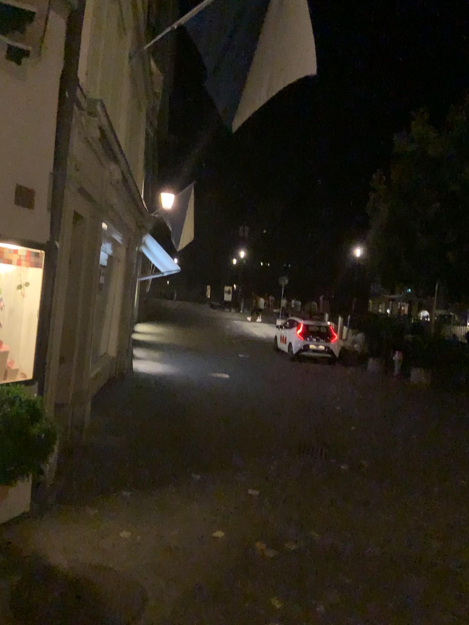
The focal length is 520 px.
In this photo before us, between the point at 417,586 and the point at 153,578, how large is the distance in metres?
1.66

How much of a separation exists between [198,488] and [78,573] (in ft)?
5.76

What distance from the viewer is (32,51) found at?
3281 millimetres

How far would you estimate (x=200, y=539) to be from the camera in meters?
3.60

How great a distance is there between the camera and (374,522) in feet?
13.8

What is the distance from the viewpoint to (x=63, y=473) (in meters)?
4.62

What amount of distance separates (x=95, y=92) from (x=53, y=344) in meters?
2.27

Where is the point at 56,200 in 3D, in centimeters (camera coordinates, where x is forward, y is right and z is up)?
(378, -129, 77)

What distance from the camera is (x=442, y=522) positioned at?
437 cm

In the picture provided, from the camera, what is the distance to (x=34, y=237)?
11.8ft

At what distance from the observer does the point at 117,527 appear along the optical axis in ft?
12.0

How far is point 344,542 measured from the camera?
3809mm

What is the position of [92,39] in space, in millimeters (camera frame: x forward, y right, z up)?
(4566, -1237, 2344)

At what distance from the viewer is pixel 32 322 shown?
12.2 feet

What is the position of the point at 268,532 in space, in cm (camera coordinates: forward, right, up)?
(384, 26, -168)

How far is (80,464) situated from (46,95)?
325cm
